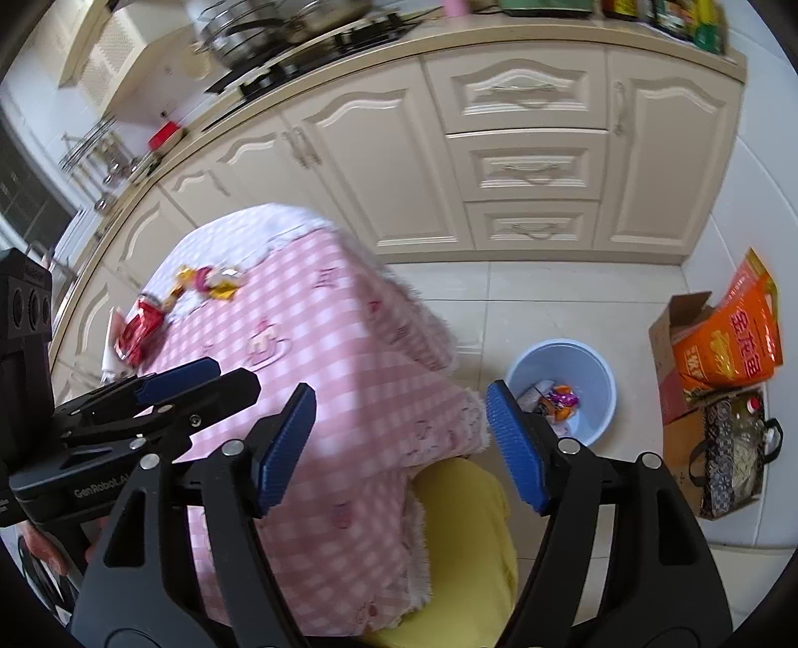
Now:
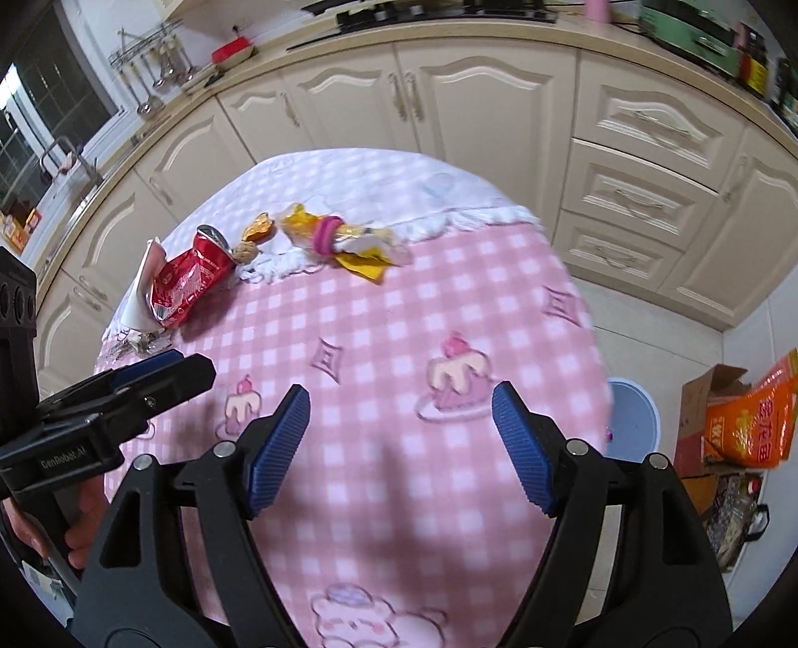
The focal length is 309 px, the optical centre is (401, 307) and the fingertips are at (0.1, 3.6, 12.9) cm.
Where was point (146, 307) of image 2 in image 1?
[116, 354]
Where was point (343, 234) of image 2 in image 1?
[209, 276]
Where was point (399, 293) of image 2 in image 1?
[239, 303]
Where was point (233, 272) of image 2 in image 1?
[164, 320]
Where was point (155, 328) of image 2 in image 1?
[124, 368]
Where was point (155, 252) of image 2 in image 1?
[117, 318]
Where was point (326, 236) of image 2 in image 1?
[200, 280]
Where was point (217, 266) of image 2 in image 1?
[153, 318]
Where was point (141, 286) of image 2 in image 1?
[111, 341]
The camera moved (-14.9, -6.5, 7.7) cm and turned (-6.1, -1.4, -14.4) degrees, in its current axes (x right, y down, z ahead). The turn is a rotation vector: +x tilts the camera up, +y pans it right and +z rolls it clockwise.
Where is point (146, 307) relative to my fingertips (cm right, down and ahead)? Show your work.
In image 1: (116, 354)
Lens distortion: too large to triangulate
Depth ≈ 21.5 cm
Right of the camera ≈ -23.9 cm
Down from the camera ≈ 0.0 cm
Offset = (right, down, depth) - fingertips = (-23.9, 0.0, 21.5) - (0.1, 3.6, 12.9) = (-24.0, -3.6, 8.6) cm
Would the fingertips close on that exact spot? no
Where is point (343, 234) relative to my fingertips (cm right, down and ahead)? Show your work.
In image 1: (209, 276)
Lens distortion: too large to triangulate
Depth ≈ 22.0 cm
Right of the camera = (x - centre x) × depth / focal length = (343 - 401) × 22.0 / 309 = -4.1 cm
Down from the camera = (y - centre y) × depth / focal length = (234 - 307) × 22.0 / 309 = -5.2 cm
Offset = (right, down, depth) - fingertips = (-4.1, -5.2, 22.0) - (0.1, 3.6, 12.9) = (-4.2, -8.8, 9.1) cm
Would the fingertips close on that exact spot? no
